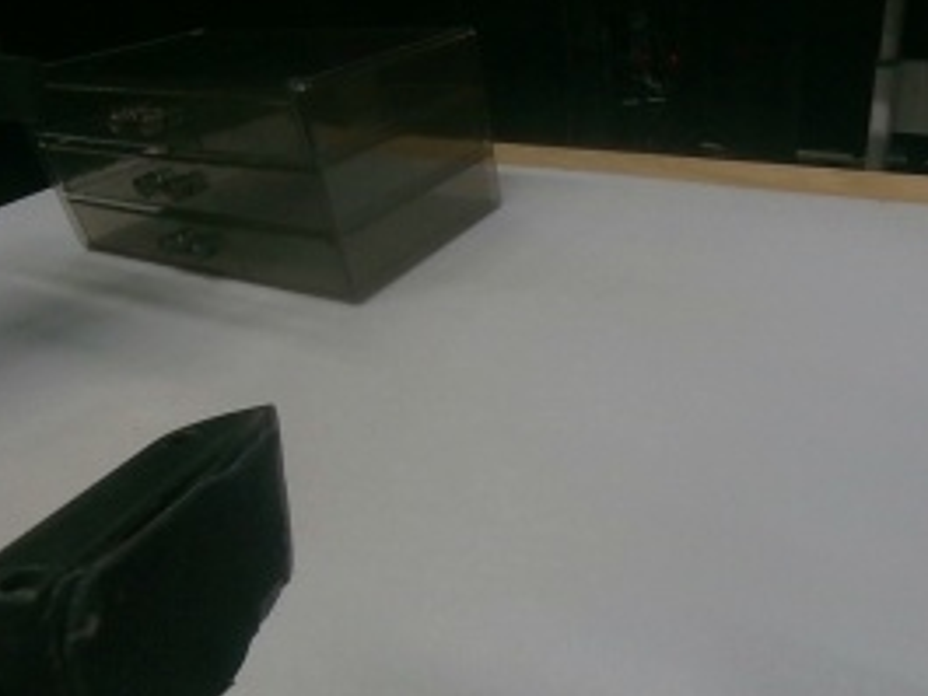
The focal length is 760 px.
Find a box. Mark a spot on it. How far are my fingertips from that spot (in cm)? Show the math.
Where the fingertips would meet: pixel (640, 439), depth ~ 11.2 cm
Box: pixel (267, 159), depth ~ 34.8 cm
Ahead = object depth - fingertip depth = 34.8 - 11.2 = 23.6 cm
Right of the fingertips ~ -15.2 cm
Down from the fingertips ~ -11.5 cm
Distance = sqrt(ahead**2 + right**2 + down**2) = sqrt(23.6**2 + (-15.2)**2 + (-11.5)**2) = 30.3 cm
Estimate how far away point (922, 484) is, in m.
0.239
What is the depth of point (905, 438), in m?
0.257
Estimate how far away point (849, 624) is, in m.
0.200
